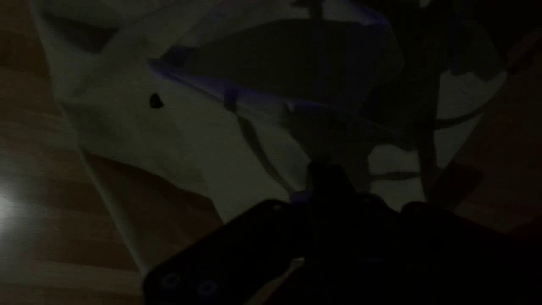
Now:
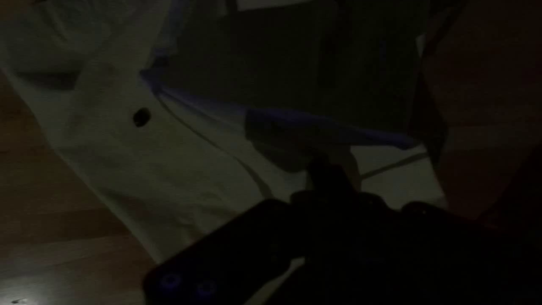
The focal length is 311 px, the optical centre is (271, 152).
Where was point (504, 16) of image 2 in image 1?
[520, 91]
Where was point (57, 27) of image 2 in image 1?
out of view
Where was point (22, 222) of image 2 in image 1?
out of view
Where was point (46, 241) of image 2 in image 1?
out of view
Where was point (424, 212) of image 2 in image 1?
on the gripper
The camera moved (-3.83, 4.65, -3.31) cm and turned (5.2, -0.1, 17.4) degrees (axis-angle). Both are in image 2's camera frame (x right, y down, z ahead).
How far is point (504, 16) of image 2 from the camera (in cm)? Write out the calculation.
In image 1: (520, 91)
Lens distortion: small
Corrected for the turn = (520, 91) rotated by (-5.2, 0.1, -17.4) degrees = (490, 50)
Shift in y = 50 - 16 = 34 px
Pixels from centre = 50 - 152 = -102 px
Depth = (focal length × move down - pixels from centre × move ahead) / shift = (311 × 4.65 - (-102) × (-3.31)) / 34 = (1446.15 - 337.62) / 34 = 1108.53 / 34 = 32.6 cm
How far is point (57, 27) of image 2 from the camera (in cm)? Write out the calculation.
In image 1: out of view, so can't triangulate
Depth ≈ 23.2 cm
